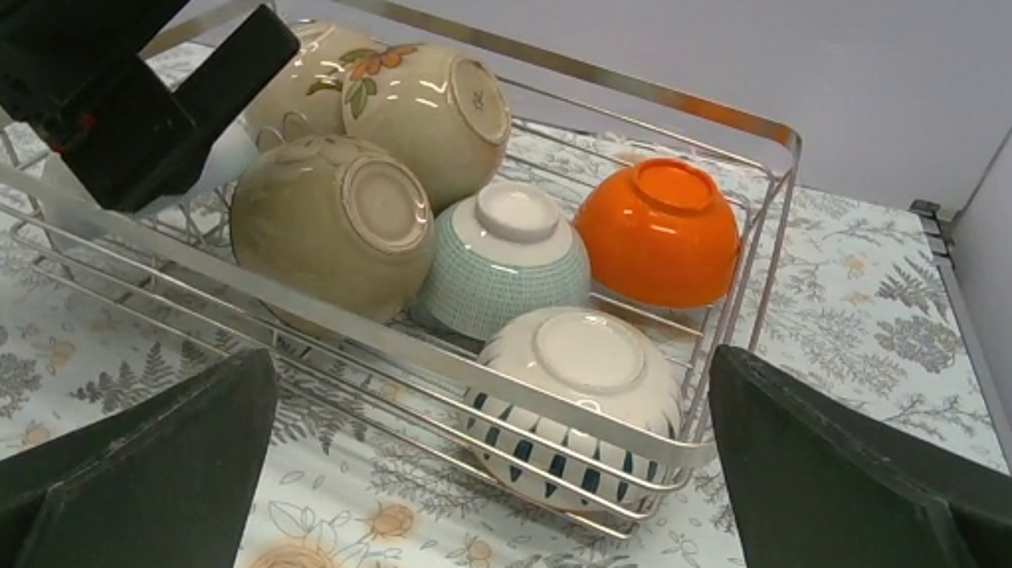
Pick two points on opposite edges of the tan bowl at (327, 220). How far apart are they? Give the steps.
Real size: about 10.4 cm
Edge pixels: (241, 177), (432, 258)
Size in pixels = sqrt((432 - 241)^2 + (258 - 177)^2) = 207 px
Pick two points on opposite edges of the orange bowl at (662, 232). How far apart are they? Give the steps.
Real size: about 9.9 cm
Edge pixels: (636, 164), (685, 310)
Size in pixels = sqrt((685 - 636)^2 + (310 - 164)^2) = 154 px
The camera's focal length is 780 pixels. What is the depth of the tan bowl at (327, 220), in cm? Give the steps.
Depth = focal length * real size / size in pixels = 780 * 10.4 / 207 = 39.2 cm
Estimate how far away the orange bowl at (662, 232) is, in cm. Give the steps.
Depth = focal length * real size / size in pixels = 780 * 9.9 / 154 = 50.1 cm
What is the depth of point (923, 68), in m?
0.63
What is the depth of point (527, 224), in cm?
43.8
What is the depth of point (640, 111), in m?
0.72
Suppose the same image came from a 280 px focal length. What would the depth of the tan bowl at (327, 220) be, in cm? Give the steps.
Depth = focal length * real size / size in pixels = 280 * 10.4 / 207 = 14.1 cm
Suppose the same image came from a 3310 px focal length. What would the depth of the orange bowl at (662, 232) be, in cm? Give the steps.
Depth = focal length * real size / size in pixels = 3310 * 9.9 / 154 = 212.8 cm
